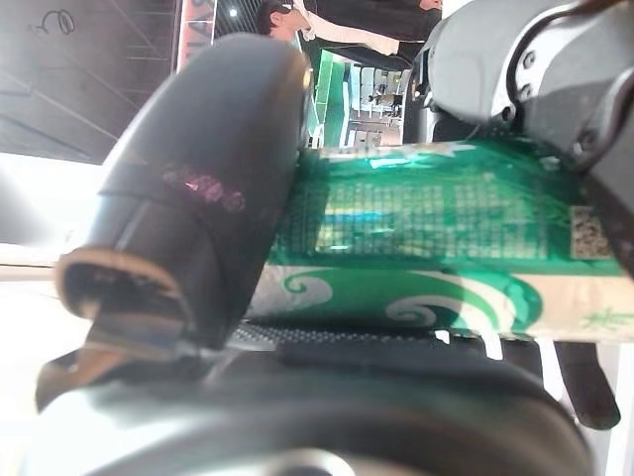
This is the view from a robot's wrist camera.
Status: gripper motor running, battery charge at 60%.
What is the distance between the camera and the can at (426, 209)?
about 0.075 metres
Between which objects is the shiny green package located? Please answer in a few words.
Between the gripper's fingers
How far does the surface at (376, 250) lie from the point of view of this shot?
about 0.074 metres
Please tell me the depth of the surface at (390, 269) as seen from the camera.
about 0.073 metres
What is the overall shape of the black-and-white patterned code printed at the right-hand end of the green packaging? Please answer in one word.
Square
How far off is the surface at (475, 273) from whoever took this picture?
about 0.072 metres
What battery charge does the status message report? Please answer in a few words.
60%
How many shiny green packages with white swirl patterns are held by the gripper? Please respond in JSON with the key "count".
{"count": 1}
